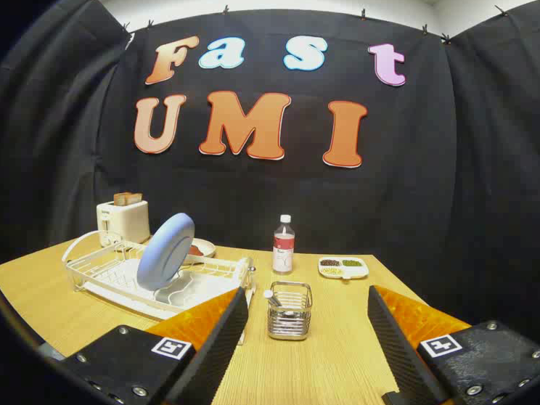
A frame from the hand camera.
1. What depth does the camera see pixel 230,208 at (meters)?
I'd estimate 0.939m.
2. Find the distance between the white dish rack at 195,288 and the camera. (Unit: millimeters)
It's 501mm away.
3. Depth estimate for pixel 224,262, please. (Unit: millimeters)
Maybe 547mm.
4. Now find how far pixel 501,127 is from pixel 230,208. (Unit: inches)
Estimated: 45.2in.
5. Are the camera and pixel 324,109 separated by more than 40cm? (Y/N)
Y
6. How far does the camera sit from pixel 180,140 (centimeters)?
Estimated at 93.7cm.
